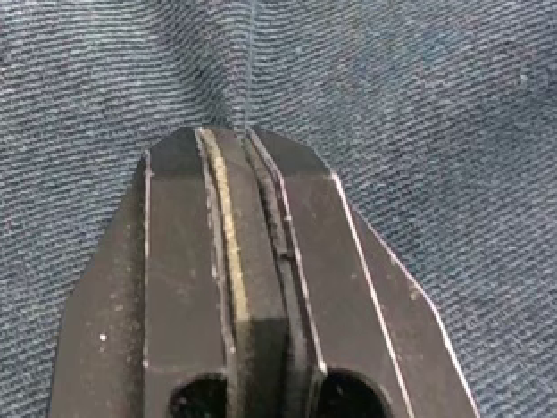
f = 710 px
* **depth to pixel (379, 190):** 9.4 cm
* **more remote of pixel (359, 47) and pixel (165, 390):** pixel (359, 47)
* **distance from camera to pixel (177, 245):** 6.6 cm
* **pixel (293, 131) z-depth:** 9.8 cm
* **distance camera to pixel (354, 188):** 9.5 cm
